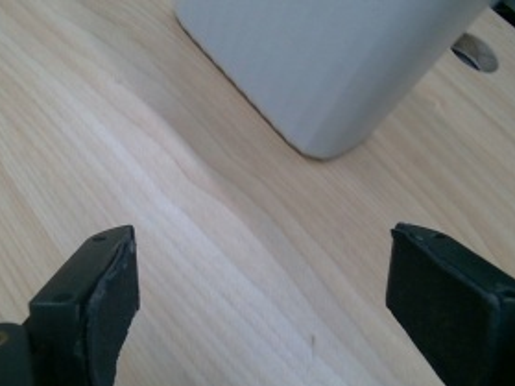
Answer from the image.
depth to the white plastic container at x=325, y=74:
7.1 inches
